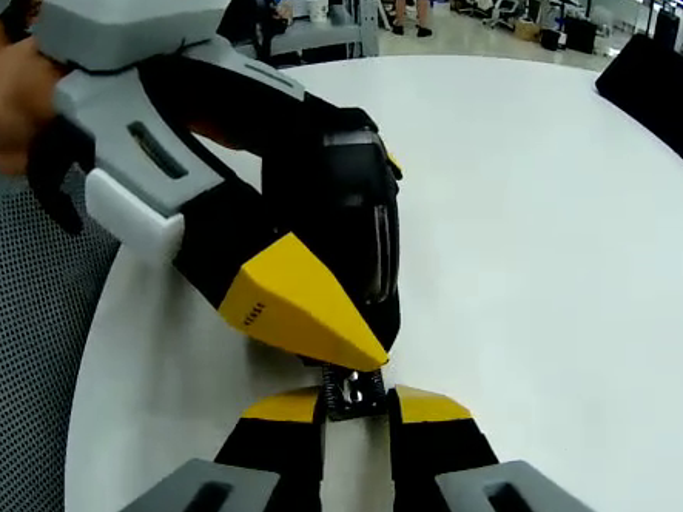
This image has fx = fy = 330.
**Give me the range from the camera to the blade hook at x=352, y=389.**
The blade hook at x=352, y=389 sits about 0.118 meters away.

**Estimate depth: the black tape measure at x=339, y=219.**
Looks like 0.094 meters.

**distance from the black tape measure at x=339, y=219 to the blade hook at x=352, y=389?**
Roughly 0.066 meters.

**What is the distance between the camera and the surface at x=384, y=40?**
It's 3.115 meters away.

